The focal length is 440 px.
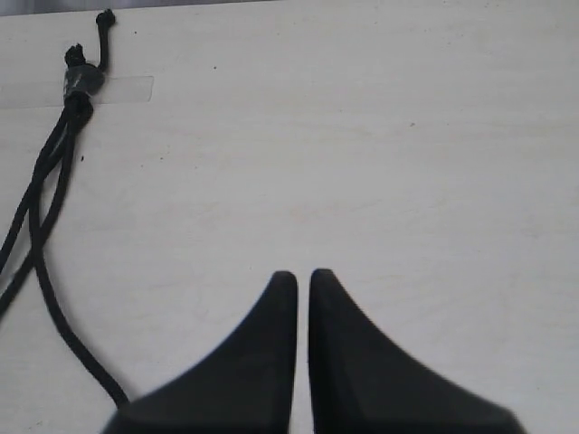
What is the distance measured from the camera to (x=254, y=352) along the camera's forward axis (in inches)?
2.95

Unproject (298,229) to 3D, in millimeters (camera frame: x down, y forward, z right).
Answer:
(21, 312, 7)

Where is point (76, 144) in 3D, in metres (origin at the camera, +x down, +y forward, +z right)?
(-0.046, 0.371, -0.175)

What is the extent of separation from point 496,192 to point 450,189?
0.030 metres

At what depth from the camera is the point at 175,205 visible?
0.331 metres

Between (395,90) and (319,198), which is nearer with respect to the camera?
(319,198)

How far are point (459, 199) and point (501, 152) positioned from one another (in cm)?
5.4

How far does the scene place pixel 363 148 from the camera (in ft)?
1.127

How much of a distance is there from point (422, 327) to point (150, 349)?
0.548 ft

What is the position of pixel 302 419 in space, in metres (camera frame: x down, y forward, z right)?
(0.122, 0.250, 0.008)

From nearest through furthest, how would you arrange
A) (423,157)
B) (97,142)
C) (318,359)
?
(318,359), (423,157), (97,142)

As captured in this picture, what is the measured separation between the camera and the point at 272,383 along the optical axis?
2.51 inches

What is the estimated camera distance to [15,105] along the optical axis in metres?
0.402

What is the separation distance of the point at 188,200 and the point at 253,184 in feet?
0.163

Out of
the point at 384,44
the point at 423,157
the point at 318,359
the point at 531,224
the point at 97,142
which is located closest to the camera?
the point at 318,359

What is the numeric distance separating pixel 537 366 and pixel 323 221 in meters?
0.152

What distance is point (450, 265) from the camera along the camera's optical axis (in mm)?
289

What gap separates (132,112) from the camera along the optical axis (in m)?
0.385

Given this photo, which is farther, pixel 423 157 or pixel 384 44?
pixel 384 44

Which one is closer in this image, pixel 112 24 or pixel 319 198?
pixel 319 198

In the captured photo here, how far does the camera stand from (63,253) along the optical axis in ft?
1.044

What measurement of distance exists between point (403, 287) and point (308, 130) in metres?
0.145

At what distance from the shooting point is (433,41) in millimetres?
399
